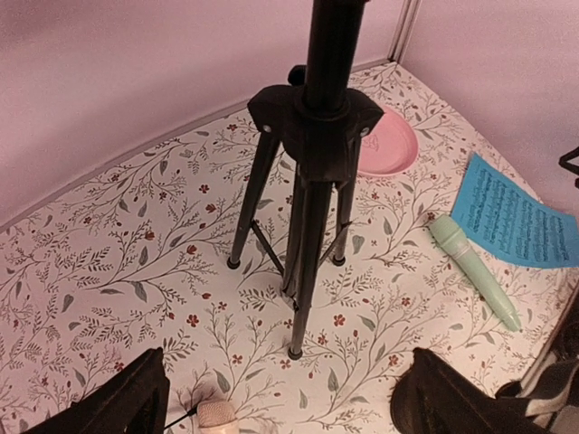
Up-down offset from the TCP line to the mic holder located at 320,119, per the wrist camera?

Up: 7 cm.

how far the beige microphone located at 215,415 from gripper fingers

~28 cm.

Would the mic holder located at 320,119 remain out ahead of the end effector after it moves 11 cm forward? Answer yes or no.

No.

Horizontal alignment with the mic holder located at 320,119 requires moving which way, left or right?

Right.

